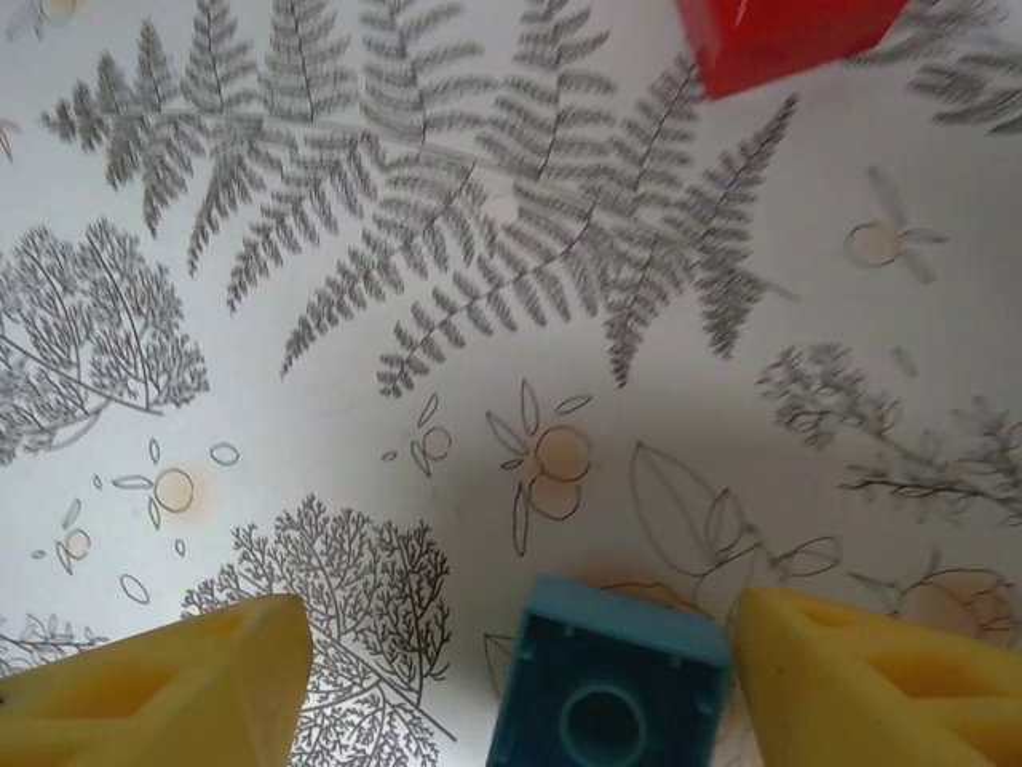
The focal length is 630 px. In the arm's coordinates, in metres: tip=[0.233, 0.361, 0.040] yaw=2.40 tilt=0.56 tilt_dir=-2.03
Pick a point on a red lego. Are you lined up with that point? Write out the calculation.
Red lego: pixel (751, 43)
Going straight down, the gripper lands at: (525, 618)
Error right in the image ≈ 0.039 m
Error up in the image ≈ 0.090 m
Image right, in the arm's axes = (cos(yaw), sin(yaw)) = (cos(2.40), sin(2.40)) = (-0.737, 0.675)
Image up, in the arm's axes = (-sin(yaw), cos(yaw)) = (-0.675, -0.737)
Move = error right × image right + error up × image up = 0.039 × (-0.737, 0.675) + 0.090 × (-0.675, -0.737) = (-0.089, -0.040) m
Target = tip + move = (0.233, 0.361) + (-0.089, -0.040) = (0.144, 0.321) m
Length of the move = √((-0.089)² + (-0.040)²) = 0.098 m
Lined up (within 0.02 m)? 0.098 ≥ 0.02, so no
